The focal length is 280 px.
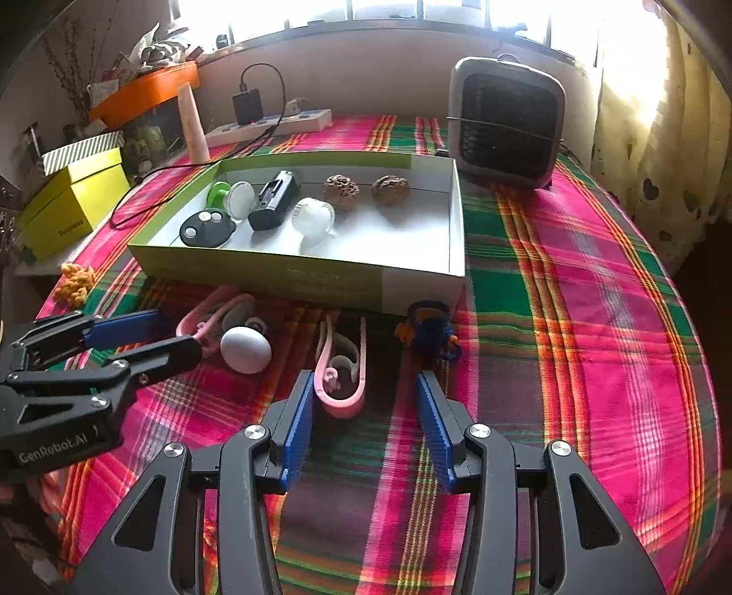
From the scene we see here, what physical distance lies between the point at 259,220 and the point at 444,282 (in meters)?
0.15

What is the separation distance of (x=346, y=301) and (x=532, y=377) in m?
0.11

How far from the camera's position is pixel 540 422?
0.350 ft

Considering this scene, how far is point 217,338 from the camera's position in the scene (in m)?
0.14

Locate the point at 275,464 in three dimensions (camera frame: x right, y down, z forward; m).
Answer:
(-0.025, 0.045, 0.069)

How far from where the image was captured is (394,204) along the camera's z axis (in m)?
0.22

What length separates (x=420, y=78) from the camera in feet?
1.34

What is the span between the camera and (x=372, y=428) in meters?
0.11

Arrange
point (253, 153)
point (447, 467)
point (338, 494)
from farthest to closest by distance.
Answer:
point (253, 153)
point (338, 494)
point (447, 467)

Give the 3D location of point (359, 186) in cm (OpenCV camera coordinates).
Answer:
(-0.4, -10.9, 23.9)

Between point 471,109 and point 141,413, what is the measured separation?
344 mm

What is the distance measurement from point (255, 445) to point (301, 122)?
1.504 ft

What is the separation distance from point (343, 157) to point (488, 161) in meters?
0.14

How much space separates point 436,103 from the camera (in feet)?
1.45

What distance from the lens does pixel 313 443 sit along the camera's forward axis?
11.1 centimetres

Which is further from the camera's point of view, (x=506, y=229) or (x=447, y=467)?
(x=506, y=229)

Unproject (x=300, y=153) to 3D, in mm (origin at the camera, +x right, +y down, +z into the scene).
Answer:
(-58, -143, 229)

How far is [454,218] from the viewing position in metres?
0.17

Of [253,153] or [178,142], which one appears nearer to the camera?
[253,153]

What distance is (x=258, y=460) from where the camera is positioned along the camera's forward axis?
0.07 metres

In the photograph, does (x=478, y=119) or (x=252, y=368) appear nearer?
(x=252, y=368)

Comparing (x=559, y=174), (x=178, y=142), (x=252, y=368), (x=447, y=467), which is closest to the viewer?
(x=447, y=467)

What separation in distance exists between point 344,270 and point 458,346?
64mm
